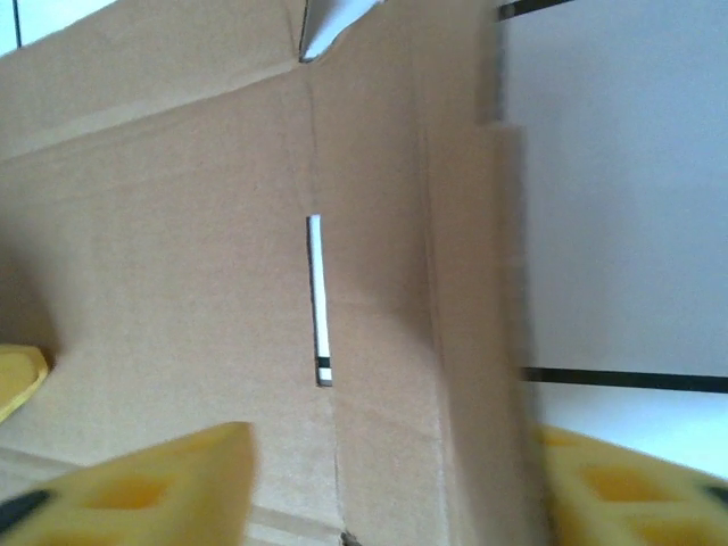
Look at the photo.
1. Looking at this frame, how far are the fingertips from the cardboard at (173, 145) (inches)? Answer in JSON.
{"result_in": 5.8}
